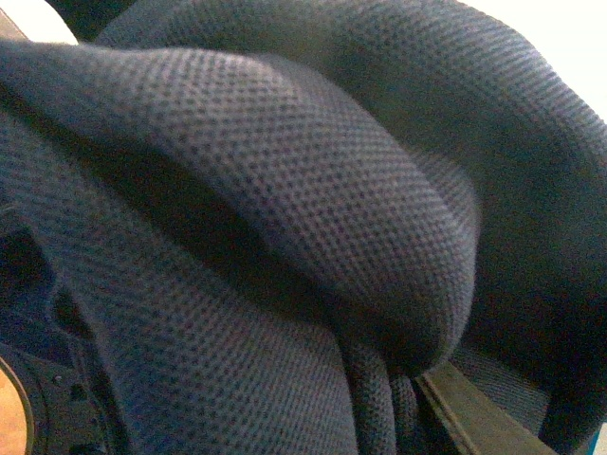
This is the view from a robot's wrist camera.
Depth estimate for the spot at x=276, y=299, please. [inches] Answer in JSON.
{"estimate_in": 2.4}
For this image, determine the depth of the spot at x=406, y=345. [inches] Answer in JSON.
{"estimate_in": 2.6}
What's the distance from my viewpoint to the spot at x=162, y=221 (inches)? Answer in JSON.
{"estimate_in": 2.2}
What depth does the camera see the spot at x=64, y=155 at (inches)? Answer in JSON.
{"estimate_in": 2.1}
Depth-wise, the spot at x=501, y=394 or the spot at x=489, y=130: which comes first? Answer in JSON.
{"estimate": "spot at x=489, y=130"}
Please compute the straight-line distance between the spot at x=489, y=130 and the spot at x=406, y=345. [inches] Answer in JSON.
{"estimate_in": 1.5}
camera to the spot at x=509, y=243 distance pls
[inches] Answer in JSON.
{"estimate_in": 2.9}
